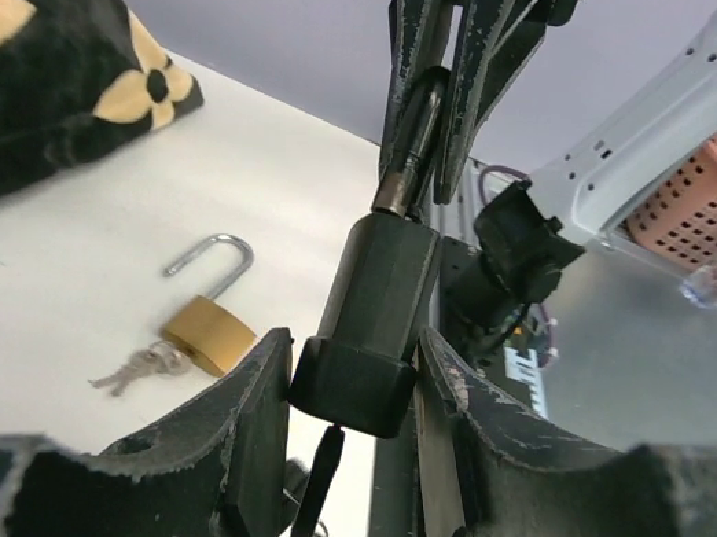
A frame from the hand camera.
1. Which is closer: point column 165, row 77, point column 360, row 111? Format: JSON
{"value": "point column 165, row 77"}
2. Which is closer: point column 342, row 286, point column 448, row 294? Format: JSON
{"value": "point column 342, row 286"}
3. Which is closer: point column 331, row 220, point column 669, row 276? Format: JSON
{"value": "point column 331, row 220"}
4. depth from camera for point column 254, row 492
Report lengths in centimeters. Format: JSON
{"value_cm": 8.8}
